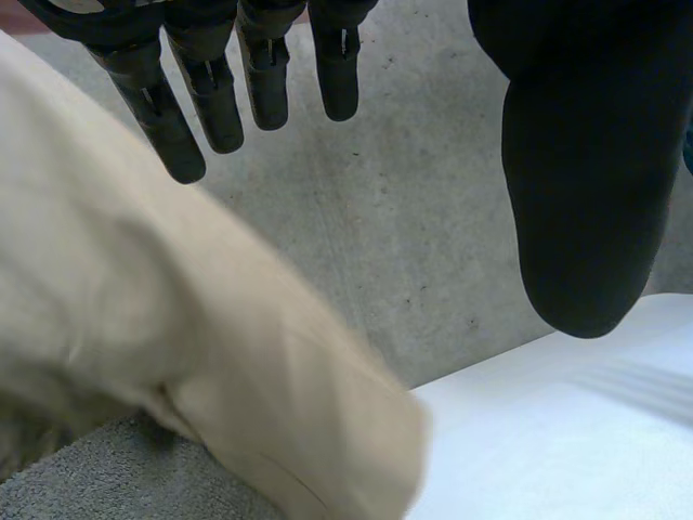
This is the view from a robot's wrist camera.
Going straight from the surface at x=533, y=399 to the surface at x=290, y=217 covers 0.456 m.
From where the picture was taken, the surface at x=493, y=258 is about 0.807 m away.
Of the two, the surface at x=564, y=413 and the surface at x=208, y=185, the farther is the surface at x=208, y=185.
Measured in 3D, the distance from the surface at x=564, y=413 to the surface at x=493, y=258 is 0.339 m.
